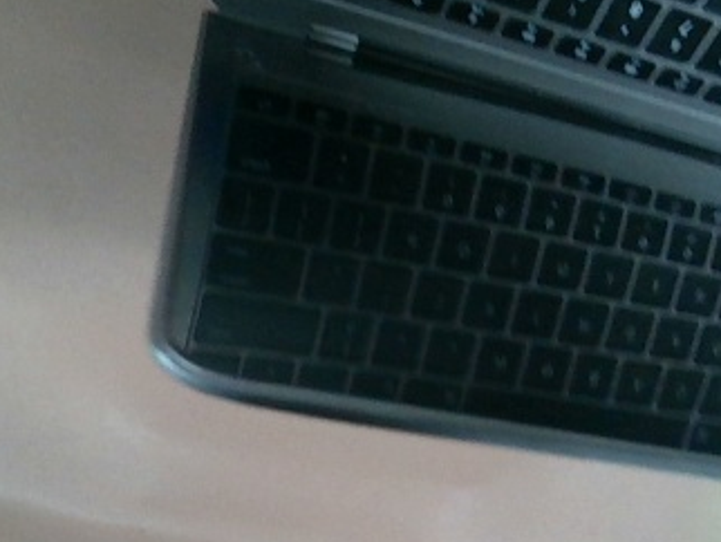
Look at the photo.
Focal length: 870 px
I need to know if pixel (x=495, y=460) is closer than 200 millimeters to the camera. Return a boolean.
False
how far away is pixel (x=375, y=444) from the camera in this shot
[mm]
Looks like 420 millimeters.
Pixel (x=415, y=189) and pixel (x=119, y=453): which is further from the camera?
Pixel (x=119, y=453) is the more distant one.
Find the real distance, not the image one, between pixel (x=542, y=312) and pixel (x=415, y=189). [mm]
Around 59 millimeters.
Where along the depth axis is pixel (x=424, y=428), counting from the camera? [mm]
It's about 273 millimeters away.
what depth is pixel (x=630, y=131) at
[mm]
Somewhere near 308 millimeters.
Estimate the camera's range to pixel (x=542, y=312). [mm]
It's roughly 290 millimeters from the lens.
Now find how far pixel (x=630, y=131) is from pixel (x=424, y=428). [mm]
Somewhere around 128 millimeters.
